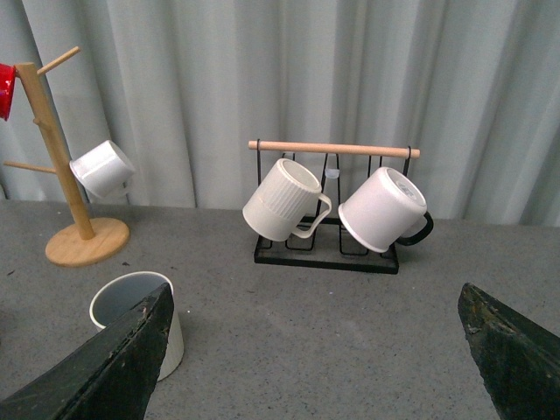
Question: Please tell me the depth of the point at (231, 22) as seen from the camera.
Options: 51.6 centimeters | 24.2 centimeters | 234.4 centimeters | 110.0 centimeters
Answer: 51.6 centimeters

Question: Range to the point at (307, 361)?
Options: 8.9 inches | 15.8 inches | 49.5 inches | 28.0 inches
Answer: 15.8 inches

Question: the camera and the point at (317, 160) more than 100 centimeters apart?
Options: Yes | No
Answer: No

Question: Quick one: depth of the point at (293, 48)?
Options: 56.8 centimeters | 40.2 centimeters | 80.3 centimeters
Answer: 56.8 centimeters

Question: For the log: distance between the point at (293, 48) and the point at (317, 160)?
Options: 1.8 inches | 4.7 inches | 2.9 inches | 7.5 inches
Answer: 7.5 inches

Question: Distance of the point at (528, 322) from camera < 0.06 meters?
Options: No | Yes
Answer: No

